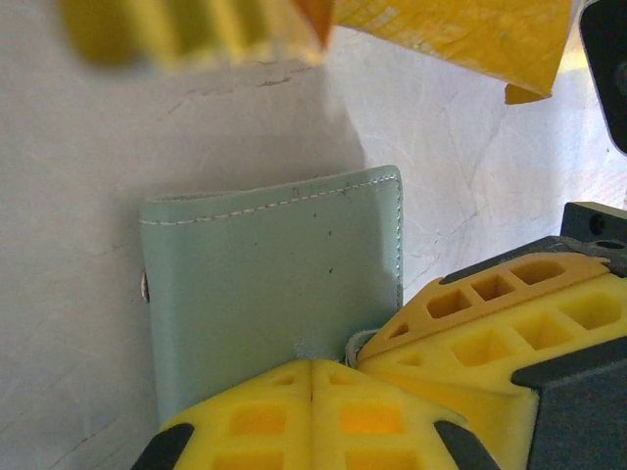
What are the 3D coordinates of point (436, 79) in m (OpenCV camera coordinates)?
(0.046, -0.056, 0.137)

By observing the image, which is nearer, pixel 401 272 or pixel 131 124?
pixel 131 124

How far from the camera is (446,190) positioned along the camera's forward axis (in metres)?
0.155

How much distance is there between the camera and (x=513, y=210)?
21.5 cm

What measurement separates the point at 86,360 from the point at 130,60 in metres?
0.054

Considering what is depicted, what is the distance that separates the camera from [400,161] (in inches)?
5.08

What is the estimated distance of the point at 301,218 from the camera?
82 millimetres

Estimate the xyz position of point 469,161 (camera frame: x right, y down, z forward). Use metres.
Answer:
(0.070, -0.033, 0.166)

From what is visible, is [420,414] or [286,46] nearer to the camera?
[420,414]

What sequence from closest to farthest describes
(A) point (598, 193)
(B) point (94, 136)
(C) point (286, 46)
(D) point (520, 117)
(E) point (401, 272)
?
(B) point (94, 136)
(C) point (286, 46)
(E) point (401, 272)
(D) point (520, 117)
(A) point (598, 193)

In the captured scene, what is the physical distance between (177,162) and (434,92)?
0.101 m

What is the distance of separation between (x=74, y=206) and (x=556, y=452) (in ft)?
0.310

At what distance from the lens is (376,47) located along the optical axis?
4.39 inches

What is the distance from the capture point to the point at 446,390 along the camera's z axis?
7.5cm

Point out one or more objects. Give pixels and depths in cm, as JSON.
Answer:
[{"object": "orange-yellow snack packet", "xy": [460, 34], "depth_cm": 6.4}]

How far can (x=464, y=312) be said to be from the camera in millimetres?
92

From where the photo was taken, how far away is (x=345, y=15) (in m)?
0.063

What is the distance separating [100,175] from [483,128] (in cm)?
15.9
